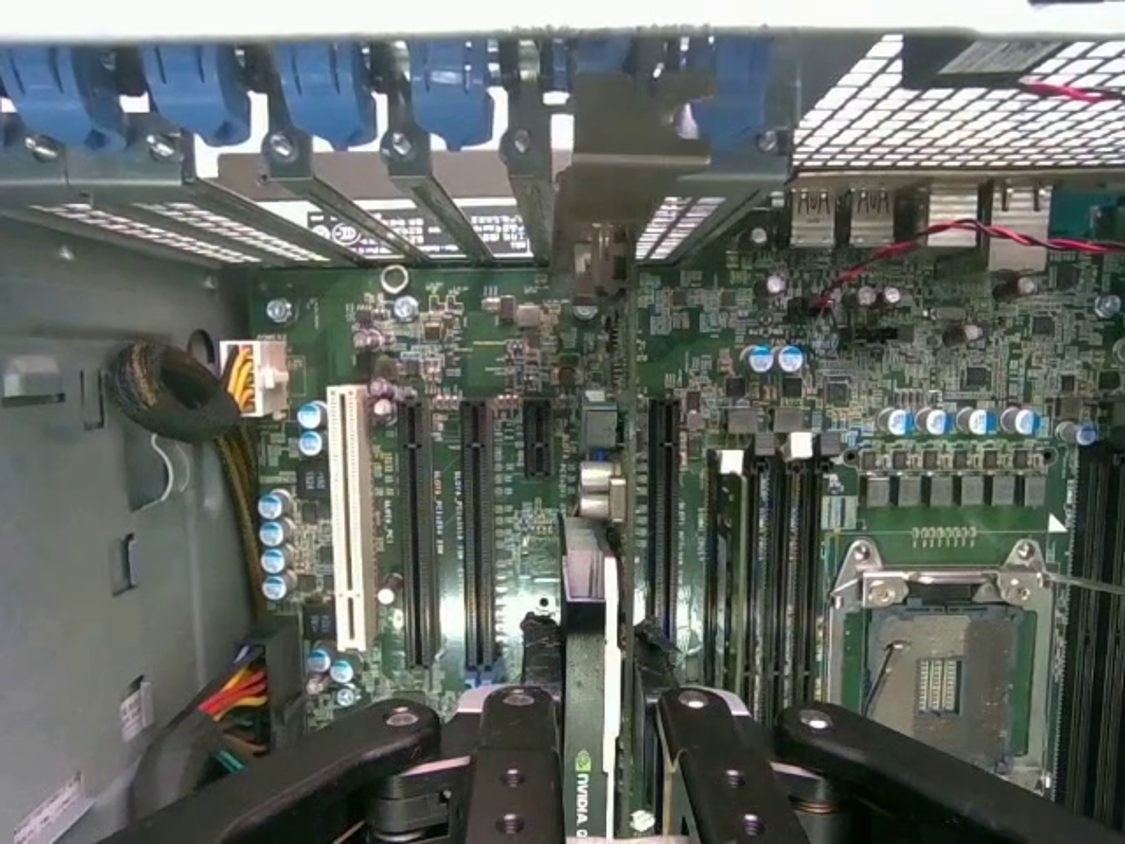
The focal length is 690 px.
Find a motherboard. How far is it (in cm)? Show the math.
Pixel: (827, 484)
Opposite edges: (262, 458), (1073, 523)
Size in the image = √((1073 − 262)² + (523 − 458)²) = 814 px
Real size ≈ 27.3 cm
Distance from the camera = focal length × real size ÷ size in the image = 690 × 27.3 ÷ 814 = 23.1 cm
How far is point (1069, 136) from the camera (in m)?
0.16
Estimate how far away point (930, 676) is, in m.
0.23
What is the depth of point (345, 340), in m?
0.23
